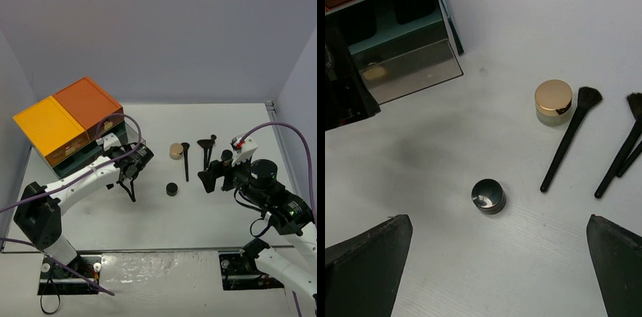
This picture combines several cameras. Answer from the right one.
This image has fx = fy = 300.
Relative to the end effector, the gold-lidded jar at <553, 99> falls on the right.
Compared with the jaws, the small black pot at <488, 195> is off to the left.
Along the tool axis, the small black pot at <488, 195> sits beyond the tool tip by 7 inches.
Only counting the approach direction, the gold-lidded jar at <553, 99> is forward of the fingertip plane by 11 inches.
